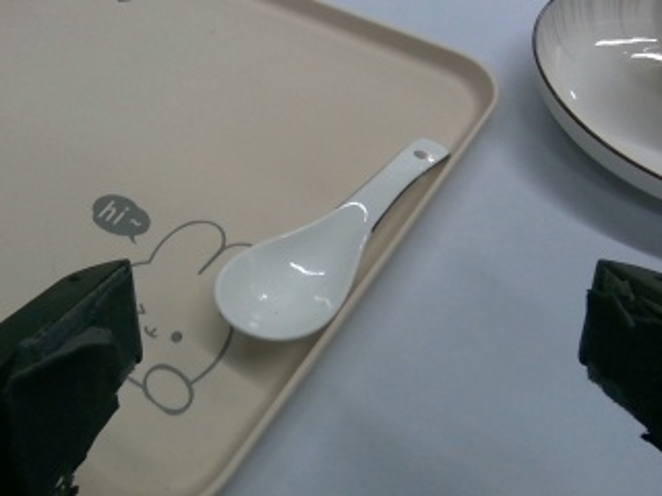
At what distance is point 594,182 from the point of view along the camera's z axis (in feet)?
0.718

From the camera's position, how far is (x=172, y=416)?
158mm

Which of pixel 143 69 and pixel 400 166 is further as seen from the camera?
pixel 143 69

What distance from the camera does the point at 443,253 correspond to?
0.197m

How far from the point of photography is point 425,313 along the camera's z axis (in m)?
0.181

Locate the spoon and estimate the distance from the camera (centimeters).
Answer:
(296, 273), 17.5 centimeters

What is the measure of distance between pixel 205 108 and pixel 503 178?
6.31 inches

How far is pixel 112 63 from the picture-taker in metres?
0.267

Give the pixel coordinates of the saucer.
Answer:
(605,125)

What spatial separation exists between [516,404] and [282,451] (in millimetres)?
85

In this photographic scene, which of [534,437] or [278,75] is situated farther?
[278,75]

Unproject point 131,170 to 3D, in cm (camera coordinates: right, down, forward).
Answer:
(-9.9, -3.9, 22.0)

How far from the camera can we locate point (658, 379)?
72 mm

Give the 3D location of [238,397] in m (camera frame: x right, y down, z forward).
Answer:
(-0.033, 0.054, 0.162)

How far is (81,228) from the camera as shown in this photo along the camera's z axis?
20.1cm

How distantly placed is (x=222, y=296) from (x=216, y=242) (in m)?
0.045

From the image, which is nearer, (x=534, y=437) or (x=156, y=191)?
(x=534, y=437)

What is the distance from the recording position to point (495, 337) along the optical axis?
6.93 inches

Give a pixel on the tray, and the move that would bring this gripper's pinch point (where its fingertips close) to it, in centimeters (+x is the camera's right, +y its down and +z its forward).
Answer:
(89,102), offset (-14.1, -8.8, 13.4)

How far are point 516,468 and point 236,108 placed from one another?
21.0cm
